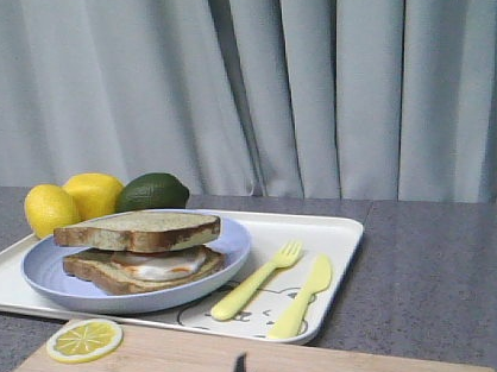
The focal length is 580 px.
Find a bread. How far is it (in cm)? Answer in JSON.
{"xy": [140, 231], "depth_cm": 50.7}
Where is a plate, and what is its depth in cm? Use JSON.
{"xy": [45, 276], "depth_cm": 56.7}
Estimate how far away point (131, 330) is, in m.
0.47
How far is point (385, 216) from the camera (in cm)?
68.6
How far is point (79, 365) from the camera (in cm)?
43.0
